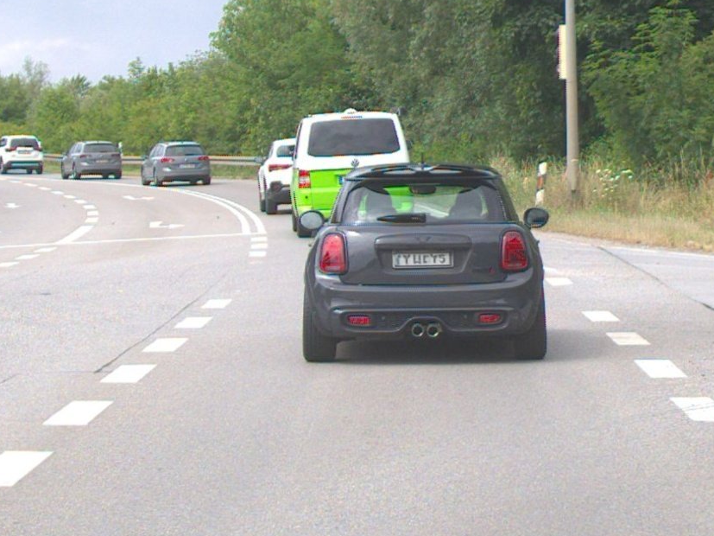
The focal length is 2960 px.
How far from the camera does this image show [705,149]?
47.0m

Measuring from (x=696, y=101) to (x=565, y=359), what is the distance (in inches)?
1074

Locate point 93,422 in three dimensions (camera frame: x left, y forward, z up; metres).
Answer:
(1.49, 16.80, -0.87)

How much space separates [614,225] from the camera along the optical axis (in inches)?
1685

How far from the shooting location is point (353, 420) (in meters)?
16.9

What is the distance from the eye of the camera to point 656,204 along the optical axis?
46034 millimetres

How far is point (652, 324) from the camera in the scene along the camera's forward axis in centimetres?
2510

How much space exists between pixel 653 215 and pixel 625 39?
14.7 meters

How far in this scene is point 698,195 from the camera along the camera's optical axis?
45665 millimetres

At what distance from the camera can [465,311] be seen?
65.5 feet

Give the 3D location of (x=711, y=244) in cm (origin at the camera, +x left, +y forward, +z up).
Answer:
(-479, 3989, 32)

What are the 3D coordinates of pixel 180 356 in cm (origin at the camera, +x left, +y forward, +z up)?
(133, 2218, -65)

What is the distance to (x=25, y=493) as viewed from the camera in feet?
44.2

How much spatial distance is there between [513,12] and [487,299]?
134ft

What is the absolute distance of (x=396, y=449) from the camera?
1532 cm
